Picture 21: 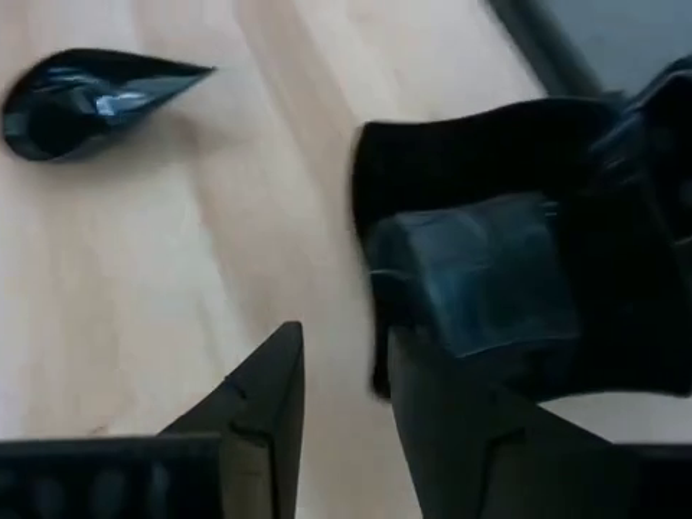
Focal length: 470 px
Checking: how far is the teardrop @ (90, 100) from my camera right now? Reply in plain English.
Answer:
Around 17.0 centimetres.
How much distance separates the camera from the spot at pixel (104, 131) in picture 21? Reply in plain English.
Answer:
17.0 centimetres or so.
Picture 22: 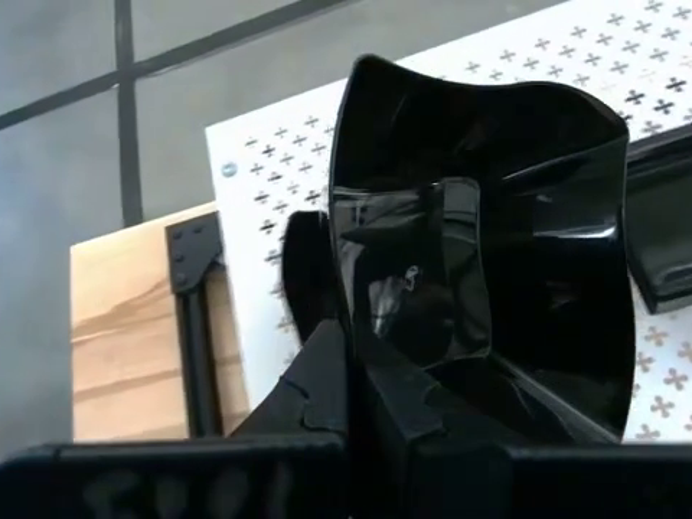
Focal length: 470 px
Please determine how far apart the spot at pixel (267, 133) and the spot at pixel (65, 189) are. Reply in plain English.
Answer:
Just about 155.8 centimetres.
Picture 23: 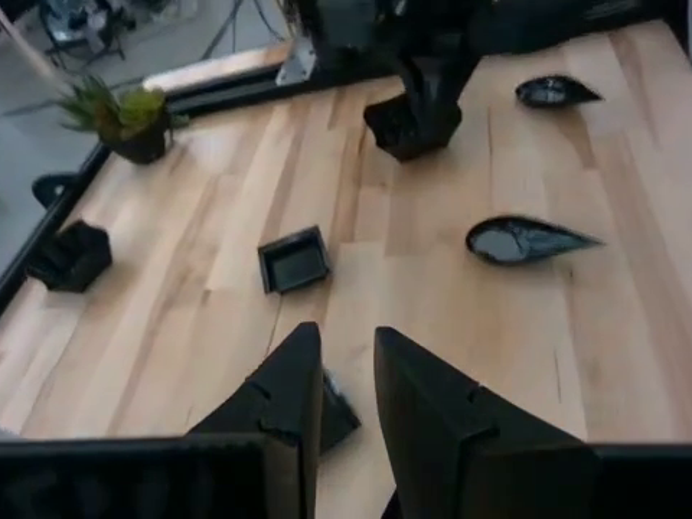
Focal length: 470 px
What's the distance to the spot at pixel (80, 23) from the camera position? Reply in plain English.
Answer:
The camera is 349.8 centimetres from the spot at pixel (80, 23).
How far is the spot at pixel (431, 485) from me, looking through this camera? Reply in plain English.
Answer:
7.0 centimetres from the camera.
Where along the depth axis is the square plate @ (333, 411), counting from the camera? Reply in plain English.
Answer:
About 31.9 centimetres.
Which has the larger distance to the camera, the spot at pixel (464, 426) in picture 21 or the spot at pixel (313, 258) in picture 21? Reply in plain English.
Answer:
Farther: the spot at pixel (313, 258) in picture 21
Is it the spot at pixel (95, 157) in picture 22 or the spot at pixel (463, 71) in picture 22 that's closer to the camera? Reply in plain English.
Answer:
Pretty sure it's the spot at pixel (463, 71) in picture 22.
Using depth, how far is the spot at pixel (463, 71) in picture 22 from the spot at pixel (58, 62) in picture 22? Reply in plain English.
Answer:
Close to 197.9 centimetres.
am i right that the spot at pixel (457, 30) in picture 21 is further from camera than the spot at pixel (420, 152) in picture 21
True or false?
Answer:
true
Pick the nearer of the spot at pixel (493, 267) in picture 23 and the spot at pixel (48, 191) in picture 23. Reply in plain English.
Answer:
The spot at pixel (493, 267) in picture 23 is closer to the camera.
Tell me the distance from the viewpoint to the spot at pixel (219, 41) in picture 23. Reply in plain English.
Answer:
309.8 centimetres.
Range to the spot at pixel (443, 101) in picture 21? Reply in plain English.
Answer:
The depth is 18.6 centimetres.
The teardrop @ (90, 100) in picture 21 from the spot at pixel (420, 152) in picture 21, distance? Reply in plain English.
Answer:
Close to 12.5 centimetres.
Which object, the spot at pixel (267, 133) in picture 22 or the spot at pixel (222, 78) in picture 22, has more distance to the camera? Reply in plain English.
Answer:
The spot at pixel (222, 78) in picture 22.
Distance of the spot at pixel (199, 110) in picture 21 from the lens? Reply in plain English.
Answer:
Somewhere near 18.6 centimetres.
